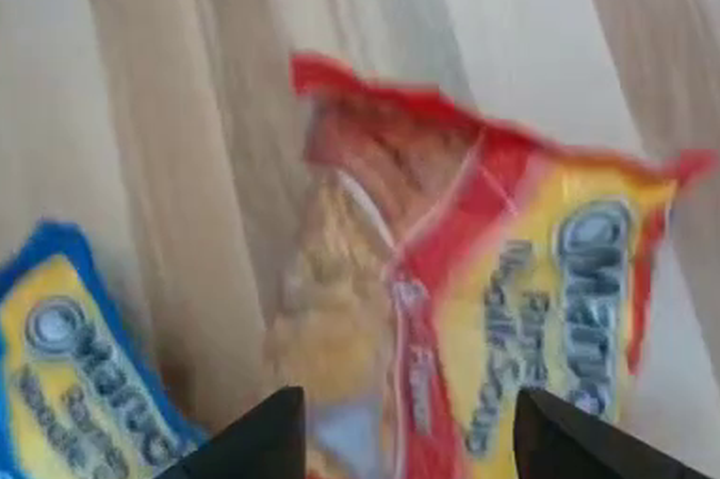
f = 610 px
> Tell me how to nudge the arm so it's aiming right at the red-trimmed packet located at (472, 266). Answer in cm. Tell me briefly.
2.2 centimeters to the right and 0.8 centimeters up, roughly.
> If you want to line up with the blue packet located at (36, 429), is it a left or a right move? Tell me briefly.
The answer is left.
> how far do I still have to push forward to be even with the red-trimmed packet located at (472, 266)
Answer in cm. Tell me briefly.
6.6 centimeters along the approach axis.
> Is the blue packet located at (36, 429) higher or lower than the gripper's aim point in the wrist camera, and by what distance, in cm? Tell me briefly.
You need 4.7 centimeters down.
